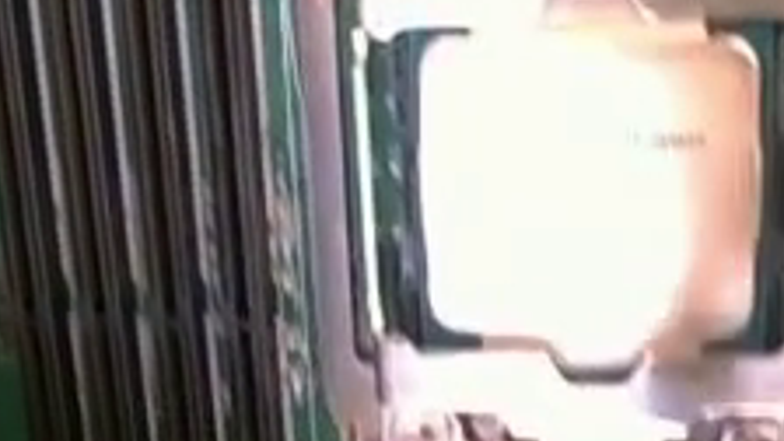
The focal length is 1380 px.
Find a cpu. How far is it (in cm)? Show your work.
Location: (586, 180)
Edges: (589, 26), (589, 376)
Size in pixels = 376 - 26 = 350 px
Real size: about 4.5 cm
Depth = focal length * real size / size in pixels = 1380 * 4.5 / 350 = 17.7 cm
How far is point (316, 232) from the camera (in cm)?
18.7
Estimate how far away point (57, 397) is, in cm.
19.7
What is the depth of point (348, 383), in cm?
19.3
